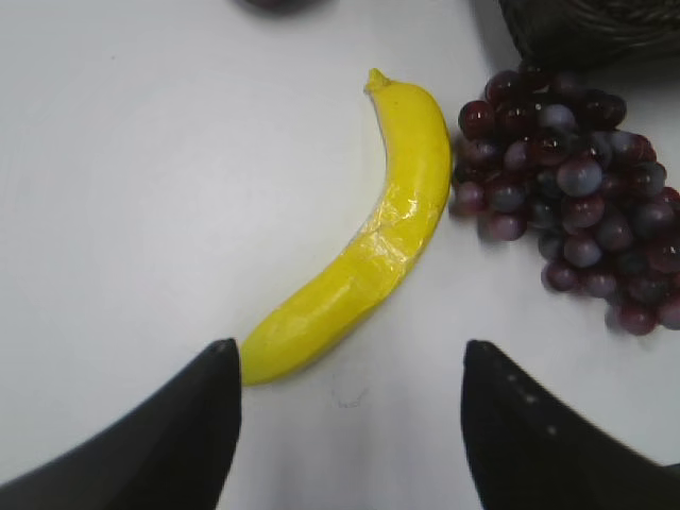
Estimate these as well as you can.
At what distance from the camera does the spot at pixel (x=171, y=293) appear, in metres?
0.28m.

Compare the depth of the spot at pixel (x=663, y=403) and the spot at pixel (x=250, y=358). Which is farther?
The spot at pixel (x=663, y=403).

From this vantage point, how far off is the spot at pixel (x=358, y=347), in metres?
0.28m.

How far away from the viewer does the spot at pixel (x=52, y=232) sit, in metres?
0.27m.

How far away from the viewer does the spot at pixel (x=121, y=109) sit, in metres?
0.28m.

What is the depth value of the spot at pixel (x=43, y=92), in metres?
0.28m.

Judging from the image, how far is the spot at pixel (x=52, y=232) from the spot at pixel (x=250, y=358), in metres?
0.13m.

